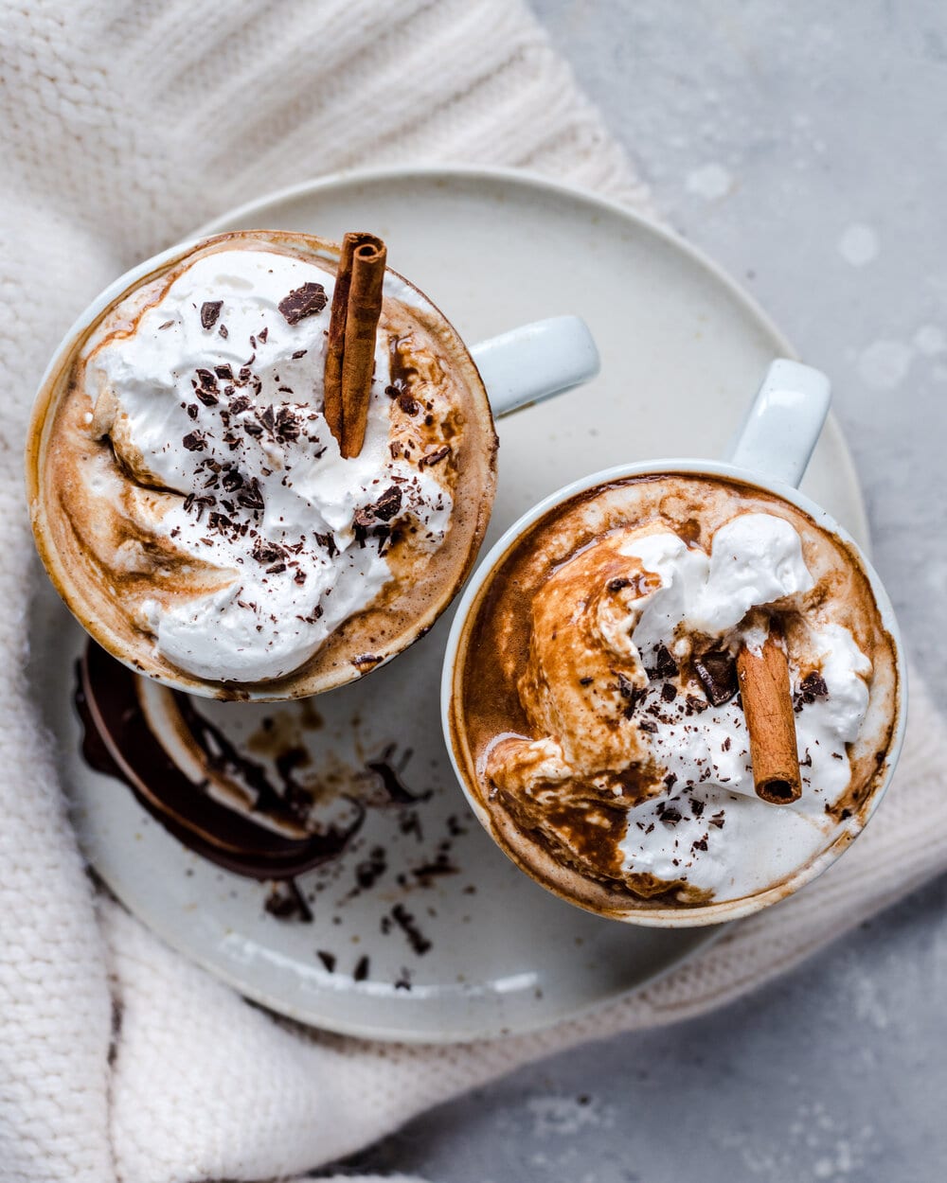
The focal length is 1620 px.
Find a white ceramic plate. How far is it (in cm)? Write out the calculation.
Location: (601, 424)
Opposite edges: (317, 1021), (601, 204)
Apparent size = √((601 − 317)² + (1021 − 204)²) = 865 px
Actual size ≈ 22.1 cm
Distance from the camera = focal length × actual size ÷ apparent size = 1620 × 22.1 ÷ 865 = 41.4 cm
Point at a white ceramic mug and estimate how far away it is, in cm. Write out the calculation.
Location: (749, 464)
Opposite edges: (579, 904), (792, 364)
Apparent size = √((792 − 579)² + (904 − 364)²) = 580 px
Actual size ≈ 12.5 cm
Distance from the camera = focal length × actual size ÷ apparent size = 1620 × 12.5 ÷ 580 = 34.9 cm
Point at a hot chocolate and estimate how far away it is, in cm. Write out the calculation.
Location: (256, 476)
Opposite edges: (32, 454), (491, 497)
Apparent size = √((491 − 32)² + (497 − 454)²) = 461 px
Actual size ≈ 9.5 cm
Distance from the camera = focal length × actual size ÷ apparent size = 1620 × 9.5 ÷ 461 = 33.4 cm
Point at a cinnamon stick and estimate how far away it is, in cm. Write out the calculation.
Location: (353, 339)
Opposite edges: (344, 454), (363, 232)
Apparent size = √((363 − 344)² + (454 − 232)²) = 223 px
Actual size ≈ 4.4 cm
Distance from the camera = focal length × actual size ÷ apparent size = 1620 × 4.4 ÷ 223 = 32.0 cm
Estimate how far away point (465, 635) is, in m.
0.347
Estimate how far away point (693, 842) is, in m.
0.338
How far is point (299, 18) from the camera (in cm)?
40.8
